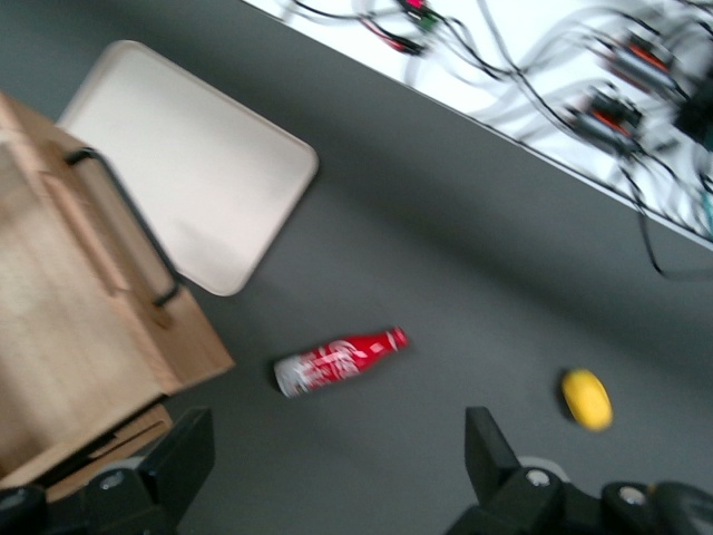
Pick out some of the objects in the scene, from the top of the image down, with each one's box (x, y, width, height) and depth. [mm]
- white tray: [59, 41, 259, 254], 665 mm
- red bottle: [274, 327, 134, 71], 606 mm
- yellow lemon: [561, 369, 52, 62], 597 mm

